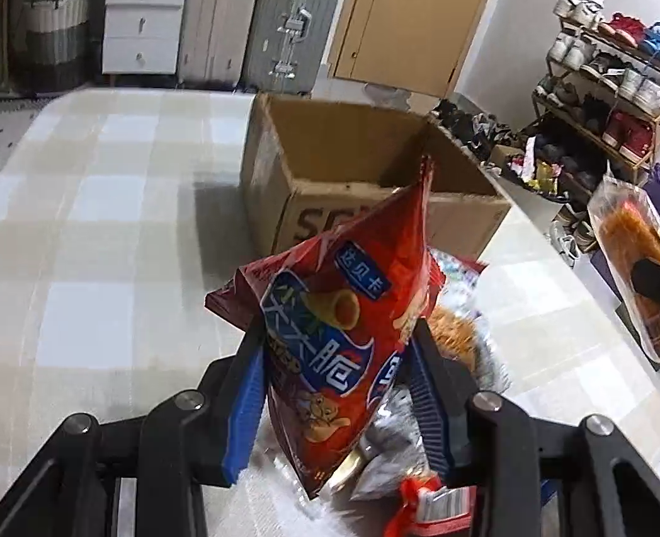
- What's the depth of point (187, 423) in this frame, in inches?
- Maybe 2.9in.
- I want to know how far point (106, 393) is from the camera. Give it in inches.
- Close to 10.2in.
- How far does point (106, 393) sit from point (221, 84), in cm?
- approx 189.1cm
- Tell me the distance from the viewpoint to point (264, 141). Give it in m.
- Somewhere near 0.370m.
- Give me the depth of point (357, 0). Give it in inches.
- The depth is 84.4in.
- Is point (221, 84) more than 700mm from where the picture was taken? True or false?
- True.
